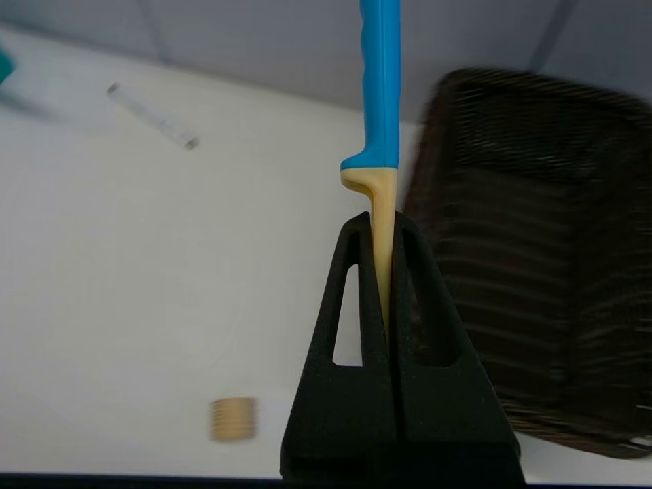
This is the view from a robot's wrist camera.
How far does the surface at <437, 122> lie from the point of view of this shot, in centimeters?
about 38 cm

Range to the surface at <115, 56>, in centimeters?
about 57 cm

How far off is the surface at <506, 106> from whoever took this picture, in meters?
about 0.41 m

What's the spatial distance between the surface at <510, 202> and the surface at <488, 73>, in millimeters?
about 130 mm

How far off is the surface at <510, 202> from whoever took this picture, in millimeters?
about 448 mm

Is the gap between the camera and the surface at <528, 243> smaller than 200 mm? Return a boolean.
false

